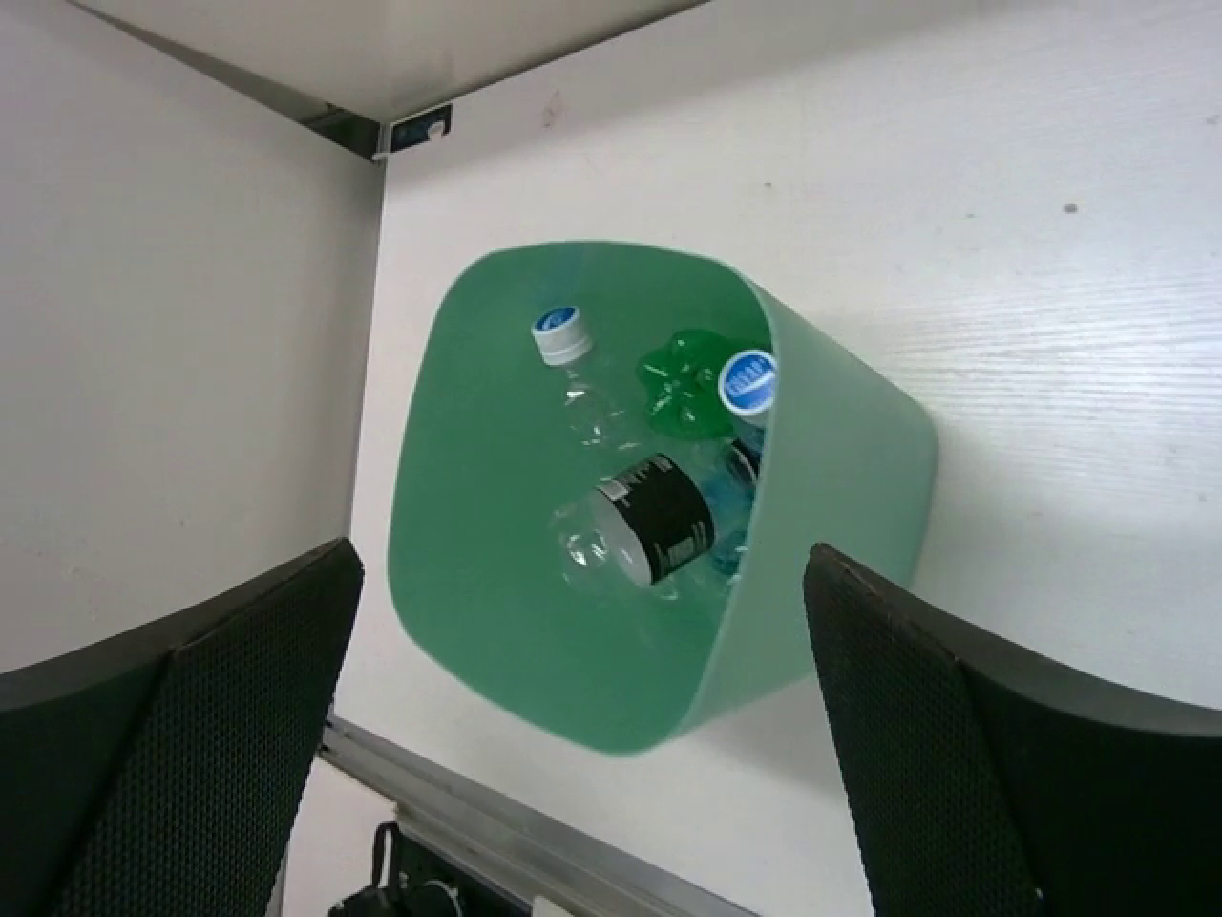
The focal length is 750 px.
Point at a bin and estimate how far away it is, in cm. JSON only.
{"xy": [825, 499], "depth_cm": 31.0}
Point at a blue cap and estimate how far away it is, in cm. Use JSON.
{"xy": [747, 381], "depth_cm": 32.5}
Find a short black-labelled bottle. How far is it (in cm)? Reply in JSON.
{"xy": [655, 522], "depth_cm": 38.4}
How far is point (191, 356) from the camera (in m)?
0.780
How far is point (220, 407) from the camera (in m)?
0.809
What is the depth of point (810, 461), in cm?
29.1
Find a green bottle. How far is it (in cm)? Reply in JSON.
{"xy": [682, 371], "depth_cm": 39.7}
